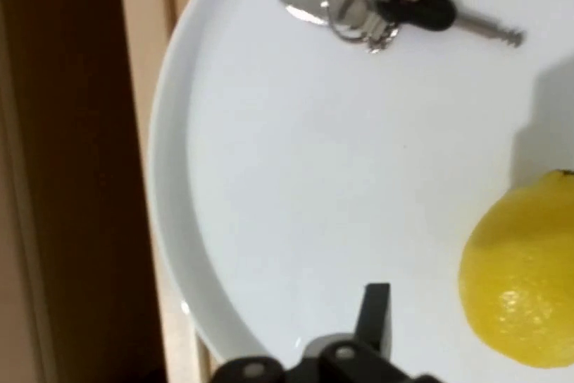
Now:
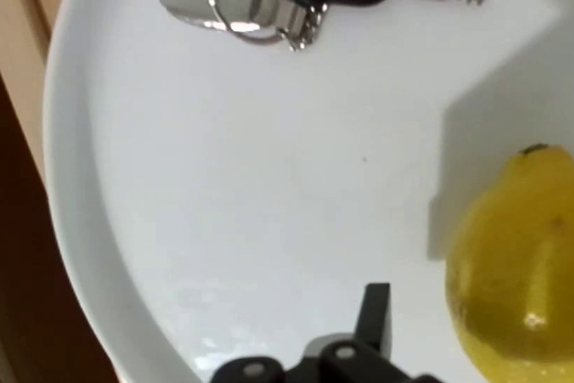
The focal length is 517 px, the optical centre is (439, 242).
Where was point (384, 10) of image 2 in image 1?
[446, 37]
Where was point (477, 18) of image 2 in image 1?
[513, 58]
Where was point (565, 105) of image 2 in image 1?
[567, 135]
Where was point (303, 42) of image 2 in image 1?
[380, 48]
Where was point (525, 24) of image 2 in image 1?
[549, 69]
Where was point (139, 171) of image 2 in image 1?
[227, 124]
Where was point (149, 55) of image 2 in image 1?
[257, 36]
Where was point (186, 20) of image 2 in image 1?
[296, 16]
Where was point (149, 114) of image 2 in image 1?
[246, 81]
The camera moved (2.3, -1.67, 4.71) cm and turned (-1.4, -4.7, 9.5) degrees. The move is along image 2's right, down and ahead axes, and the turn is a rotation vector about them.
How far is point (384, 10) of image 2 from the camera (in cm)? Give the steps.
In image 1: (446, 37)
Lens distortion: small
With the camera's turn undone = (446, 37) rotated by (1.4, 4.7, -9.5) degrees = (453, 20)
Parallax in x = 453 - 384 = 69 px
Pixels from centre = 453 - 439 = 14 px
Depth = (focal length × move right - pixels from centre × move ahead) / parallax = (517 × 2.3 - 14 × 4.71) / 69 = (1189.1 - 65.94) / 69 = 1123.16 / 69 = 16.3 cm
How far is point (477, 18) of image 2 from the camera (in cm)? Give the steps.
In image 1: (513, 58)
Lens distortion: small
With the camera's turn undone = (513, 58) rotated by (1.4, 4.7, -9.5) degrees = (524, 28)
Parallax in x = 524 - 477 = 47 px
Pixels from centre = 524 - 439 = 85 px
Depth = (focal length × move right - pixels from centre × move ahead) / parallax = (517 × 2.3 - 85 × 4.71) / 47 = (1189.1 - 400.35) / 47 = 788.75 / 47 = 16.8 cm
